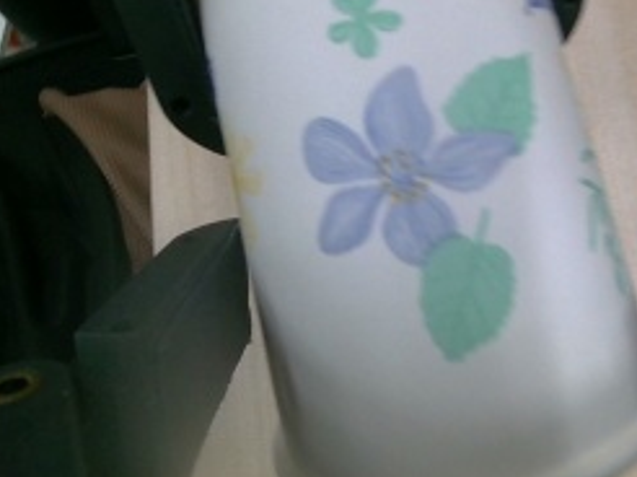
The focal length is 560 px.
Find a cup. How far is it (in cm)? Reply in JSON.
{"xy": [472, 379], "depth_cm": 6.6}
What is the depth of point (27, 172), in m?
0.279
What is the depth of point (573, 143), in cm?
7.4
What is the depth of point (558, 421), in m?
0.066
